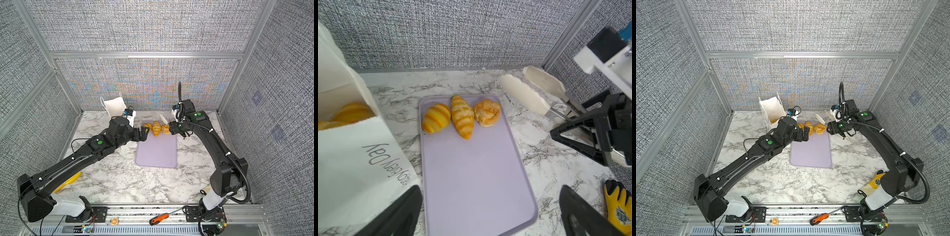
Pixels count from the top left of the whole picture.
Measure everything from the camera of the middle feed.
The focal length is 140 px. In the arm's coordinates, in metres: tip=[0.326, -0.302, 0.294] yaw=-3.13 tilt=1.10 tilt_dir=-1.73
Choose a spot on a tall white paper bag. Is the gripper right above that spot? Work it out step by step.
Tall white paper bag: pixel (335, 157)
Where the gripper would land: (448, 211)
Gap right in the image ≈ -0.122 m
Gap up in the image ≈ 0.030 m
Image right, in the arm's axes = (cos(yaw), sin(yaw)) = (cos(-3.13), sin(-3.13)) = (-1.000, -0.012)
Image up, in the arm's axes = (-sin(yaw), cos(yaw)) = (0.012, -1.000)
Move = gap right * image right + gap up * image up = -0.122 * (-1.000, -0.012) + 0.030 * (0.012, -1.000) = (0.122, -0.029) m
Goal = tip + move = (0.326, -0.302) + (0.122, -0.029) = (0.448, -0.331) m
Length of the move = sqrt(0.122^2 + (-0.029)^2) = 0.125 m
Lined up (within 0.02 m)? 0.125 >= 0.02, so no
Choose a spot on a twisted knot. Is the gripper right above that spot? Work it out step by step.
Twisted knot: pixel (487, 115)
Where the gripper would land: (448, 211)
Gap right in the image ≈ 0.079 m
Gap up in the image ≈ 0.223 m
Image right, in the arm's axes = (cos(yaw), sin(yaw)) = (cos(-3.13), sin(-3.13)) = (-1.000, -0.012)
Image up, in the arm's axes = (-sin(yaw), cos(yaw)) = (0.012, -1.000)
Move = gap right * image right + gap up * image up = 0.079 * (-1.000, -0.012) + 0.223 * (0.012, -1.000) = (-0.076, -0.224) m
Goal = tip + move = (0.326, -0.302) + (-0.076, -0.224) = (0.250, -0.526) m
Length of the move = sqrt((-0.076)^2 + (-0.224)^2) = 0.237 m
Lined up (within 0.02 m)? 0.237 >= 0.02, so no
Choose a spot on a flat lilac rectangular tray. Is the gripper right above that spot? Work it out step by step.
Flat lilac rectangular tray: pixel (478, 169)
Where the gripper would land: (448, 211)
Gap right in the image ≈ 0.065 m
Gap up in the image ≈ 0.090 m
Image right, in the arm's axes = (cos(yaw), sin(yaw)) = (cos(-3.13), sin(-3.13)) = (-1.000, -0.012)
Image up, in the arm's axes = (-sin(yaw), cos(yaw)) = (0.012, -1.000)
Move = gap right * image right + gap up * image up = 0.065 * (-1.000, -0.012) + 0.090 * (0.012, -1.000) = (-0.064, -0.091) m
Goal = tip + move = (0.326, -0.302) + (-0.064, -0.091) = (0.262, -0.393) m
Length of the move = sqrt((-0.064)^2 + (-0.091)^2) = 0.111 m
Lined up (within 0.02 m)? 0.111 >= 0.02, so no
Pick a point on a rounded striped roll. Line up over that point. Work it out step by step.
Rounded striped roll: pixel (436, 118)
Where the gripper would land: (448, 211)
Gap right in the image ≈ -0.061 m
Gap up in the image ≈ 0.192 m
Image right, in the arm's axes = (cos(yaw), sin(yaw)) = (cos(-3.13), sin(-3.13)) = (-1.000, -0.012)
Image up, in the arm's axes = (-sin(yaw), cos(yaw)) = (0.012, -1.000)
Move = gap right * image right + gap up * image up = -0.061 * (-1.000, -0.012) + 0.192 * (0.012, -1.000) = (0.063, -0.191) m
Goal = tip + move = (0.326, -0.302) + (0.063, -0.191) = (0.389, -0.493) m
Length of the move = sqrt(0.063^2 + (-0.191)^2) = 0.201 m
Already lined up (within 0.02 m)? 0.201 >= 0.02, so no
